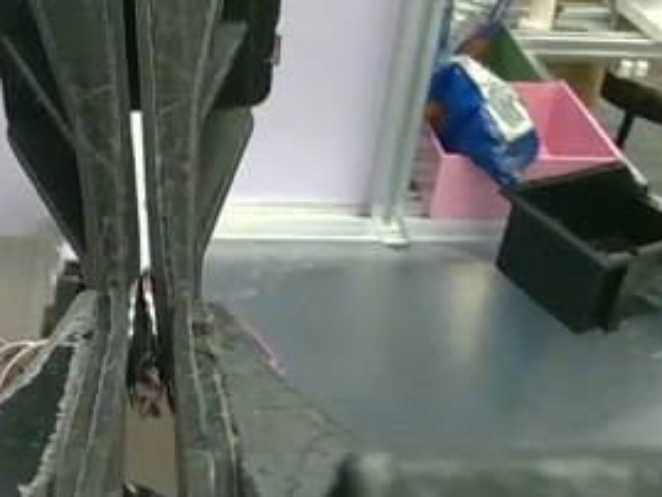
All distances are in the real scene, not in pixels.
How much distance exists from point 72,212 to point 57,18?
35 mm

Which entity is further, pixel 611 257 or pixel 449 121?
pixel 449 121

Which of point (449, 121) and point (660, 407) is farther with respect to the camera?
point (449, 121)

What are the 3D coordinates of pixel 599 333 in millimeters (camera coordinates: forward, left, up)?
(812, -209, -66)

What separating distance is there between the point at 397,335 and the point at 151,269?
2.062 ft

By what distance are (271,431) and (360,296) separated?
2.370ft

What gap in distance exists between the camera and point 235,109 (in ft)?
0.696

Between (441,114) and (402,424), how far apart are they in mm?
334

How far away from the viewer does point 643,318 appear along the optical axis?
83.7 cm

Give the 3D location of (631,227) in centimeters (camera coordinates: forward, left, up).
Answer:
(90.3, -26.1, 2.0)

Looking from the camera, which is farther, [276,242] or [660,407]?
[276,242]

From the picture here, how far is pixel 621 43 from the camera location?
128.9cm

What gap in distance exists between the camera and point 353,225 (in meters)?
0.897

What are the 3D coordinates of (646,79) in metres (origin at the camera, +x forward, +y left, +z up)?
(1.606, -0.491, 0.268)

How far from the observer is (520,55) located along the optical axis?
1.142 meters

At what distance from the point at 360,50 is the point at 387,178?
0.124 metres

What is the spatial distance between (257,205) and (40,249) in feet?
0.669

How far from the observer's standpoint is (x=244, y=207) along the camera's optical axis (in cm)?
89.1

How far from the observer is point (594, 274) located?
0.770 meters

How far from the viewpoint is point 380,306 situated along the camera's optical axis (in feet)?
2.637

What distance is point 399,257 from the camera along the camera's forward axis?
0.868 m
